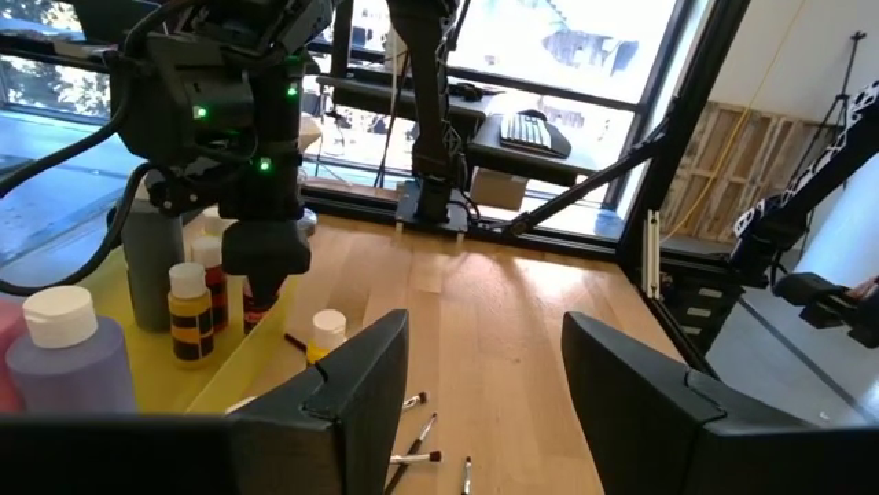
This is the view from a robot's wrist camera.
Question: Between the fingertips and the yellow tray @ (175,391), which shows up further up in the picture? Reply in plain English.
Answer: The fingertips are further up in the picture.

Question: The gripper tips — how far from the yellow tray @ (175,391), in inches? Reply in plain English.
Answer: Measured from the fingertips, the yellow tray @ (175,391) is 15.3 inches away.

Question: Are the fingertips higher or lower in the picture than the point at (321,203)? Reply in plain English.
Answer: In the picture, the fingertips appear lower than the point at (321,203).

